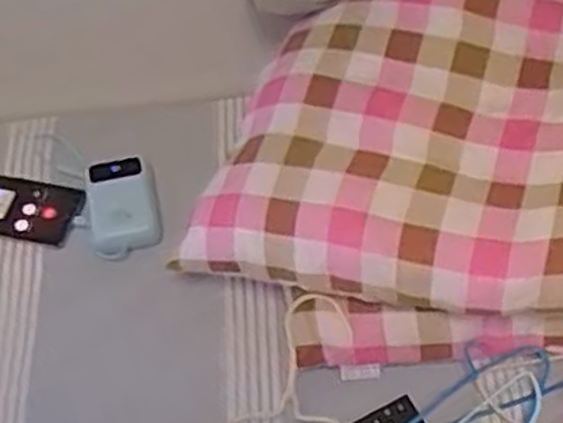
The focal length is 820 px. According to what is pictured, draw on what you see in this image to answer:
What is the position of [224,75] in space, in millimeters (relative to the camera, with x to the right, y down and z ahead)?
(-60, -149, 918)

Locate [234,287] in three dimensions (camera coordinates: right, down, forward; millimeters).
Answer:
(-46, 76, 826)

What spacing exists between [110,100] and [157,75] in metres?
0.073

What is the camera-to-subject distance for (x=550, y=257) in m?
0.647

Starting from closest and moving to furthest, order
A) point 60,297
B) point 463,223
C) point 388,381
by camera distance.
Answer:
point 463,223 → point 388,381 → point 60,297

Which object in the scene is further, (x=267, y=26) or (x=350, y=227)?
(x=267, y=26)

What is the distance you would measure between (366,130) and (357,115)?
0.050 feet

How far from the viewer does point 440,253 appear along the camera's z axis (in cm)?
66.5

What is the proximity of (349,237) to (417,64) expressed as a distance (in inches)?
6.53

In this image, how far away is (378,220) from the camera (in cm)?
67.6

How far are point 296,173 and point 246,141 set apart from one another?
74 mm

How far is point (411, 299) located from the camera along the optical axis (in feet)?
2.231

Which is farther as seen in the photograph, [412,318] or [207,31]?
[207,31]

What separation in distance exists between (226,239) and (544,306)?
281 millimetres

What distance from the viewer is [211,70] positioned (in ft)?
2.974

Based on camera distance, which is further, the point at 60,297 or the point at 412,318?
the point at 60,297

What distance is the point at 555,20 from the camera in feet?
2.339

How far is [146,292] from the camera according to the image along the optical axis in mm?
846

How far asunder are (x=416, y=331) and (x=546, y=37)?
28.6 centimetres

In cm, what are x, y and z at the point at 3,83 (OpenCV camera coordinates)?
(-28.4, -13.1, 88.7)

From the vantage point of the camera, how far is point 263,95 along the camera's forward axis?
2.515 feet

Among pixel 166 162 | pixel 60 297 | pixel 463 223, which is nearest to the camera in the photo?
pixel 463 223

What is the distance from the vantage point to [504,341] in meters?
0.737
